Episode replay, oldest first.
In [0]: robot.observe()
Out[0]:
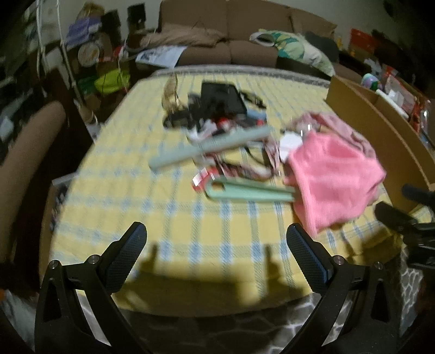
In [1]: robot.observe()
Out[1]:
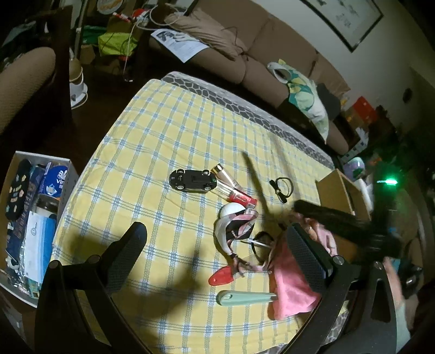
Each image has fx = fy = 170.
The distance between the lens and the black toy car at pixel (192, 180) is 9.4 in.
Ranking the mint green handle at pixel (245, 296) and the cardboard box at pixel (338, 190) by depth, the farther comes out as the cardboard box.
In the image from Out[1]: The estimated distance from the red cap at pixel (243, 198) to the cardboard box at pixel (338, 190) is 12.1 in.
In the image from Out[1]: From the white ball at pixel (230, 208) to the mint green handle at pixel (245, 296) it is 5.4 in.
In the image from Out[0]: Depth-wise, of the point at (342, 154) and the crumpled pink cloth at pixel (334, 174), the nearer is the crumpled pink cloth at pixel (334, 174).
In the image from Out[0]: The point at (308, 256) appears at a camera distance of 2.9 in.
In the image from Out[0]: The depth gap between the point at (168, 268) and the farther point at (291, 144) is 3.3 in.
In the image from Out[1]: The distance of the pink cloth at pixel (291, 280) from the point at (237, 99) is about 19.6 in.
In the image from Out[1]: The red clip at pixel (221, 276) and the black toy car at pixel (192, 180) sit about 5.5 in from each other.
